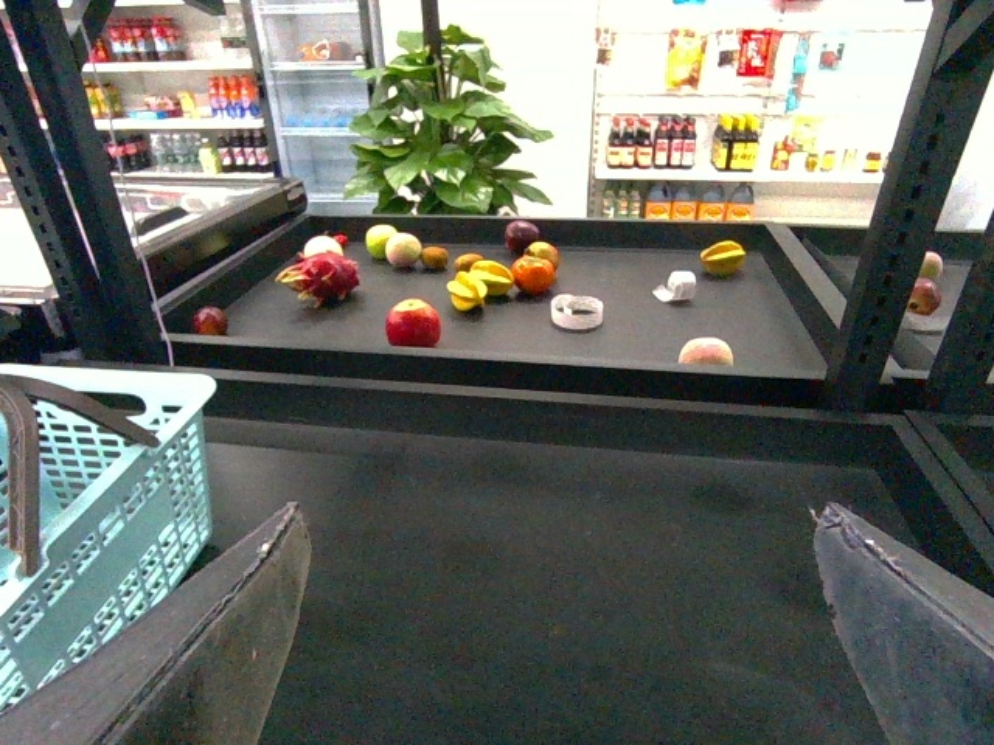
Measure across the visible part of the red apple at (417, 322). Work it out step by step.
True size ~ 9.3 cm
Edges: (385, 322), (440, 322)
Apparent size = 440 - 385 = 55 px
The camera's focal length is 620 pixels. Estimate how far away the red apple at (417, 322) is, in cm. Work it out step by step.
Depth = focal length * true size / apparent size = 620 * 9.3 / 55 = 104.8 cm
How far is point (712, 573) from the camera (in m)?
0.641
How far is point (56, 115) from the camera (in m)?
0.777
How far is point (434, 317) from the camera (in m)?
1.075
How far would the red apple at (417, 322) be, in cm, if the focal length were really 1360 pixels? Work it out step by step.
Depth = focal length * true size / apparent size = 1360 * 9.3 / 55 = 230.0 cm
